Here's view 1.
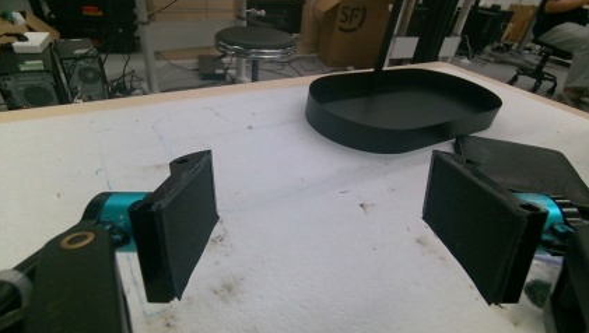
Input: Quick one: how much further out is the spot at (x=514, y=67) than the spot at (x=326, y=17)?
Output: ~0.78 meters
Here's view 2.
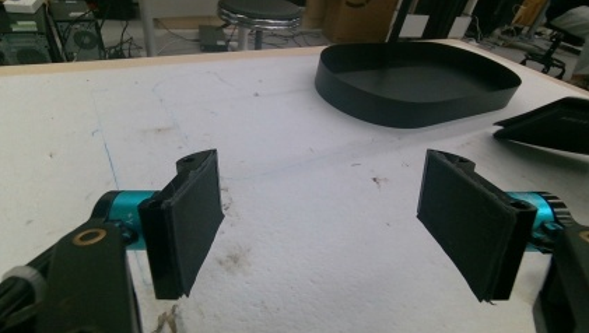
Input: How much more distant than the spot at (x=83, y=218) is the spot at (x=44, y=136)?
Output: ~0.05 meters
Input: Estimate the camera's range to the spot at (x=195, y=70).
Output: ~0.34 meters
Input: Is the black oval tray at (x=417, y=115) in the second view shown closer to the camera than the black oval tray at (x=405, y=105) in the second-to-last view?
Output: Yes
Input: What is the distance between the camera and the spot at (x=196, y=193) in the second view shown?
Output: ~0.08 meters
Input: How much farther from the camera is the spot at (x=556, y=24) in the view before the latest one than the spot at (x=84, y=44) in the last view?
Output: 1.17 meters
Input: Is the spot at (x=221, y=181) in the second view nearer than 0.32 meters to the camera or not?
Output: Yes
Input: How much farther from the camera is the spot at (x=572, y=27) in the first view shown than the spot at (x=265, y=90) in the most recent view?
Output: 1.99 meters
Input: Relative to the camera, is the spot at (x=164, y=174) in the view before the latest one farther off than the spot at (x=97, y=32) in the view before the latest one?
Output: No
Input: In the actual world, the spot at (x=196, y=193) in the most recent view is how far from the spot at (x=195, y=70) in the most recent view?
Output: ~0.30 meters
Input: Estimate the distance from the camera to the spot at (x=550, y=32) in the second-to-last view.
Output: ~2.43 meters
